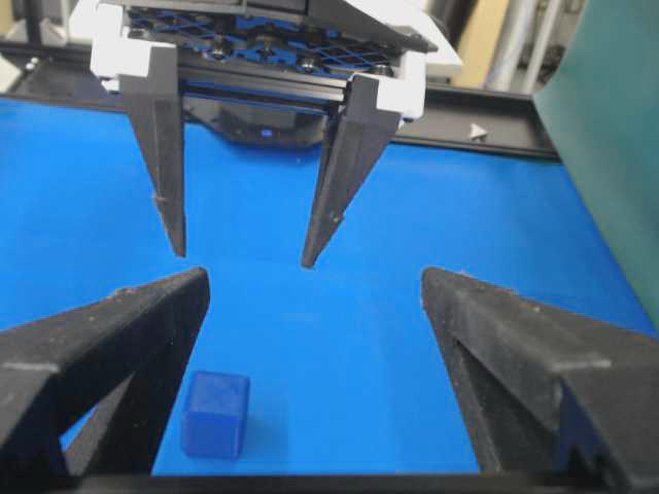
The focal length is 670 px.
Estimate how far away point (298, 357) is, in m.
0.51
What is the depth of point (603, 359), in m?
0.09
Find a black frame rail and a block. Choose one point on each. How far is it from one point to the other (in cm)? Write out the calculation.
Black frame rail: pixel (514, 140), depth ≈ 85.8 cm
Block: pixel (216, 414), depth ≈ 40.3 cm
Difference in the image plane ≈ 39.2 cm
Depth difference = 85.8 - 40.3 = 45.5 cm
Distance = sqrt(difference in the image plane^2 + depth difference^2) = sqrt(39.2^2 + 45.5^2) = 60.1 cm
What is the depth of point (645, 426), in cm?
7.8
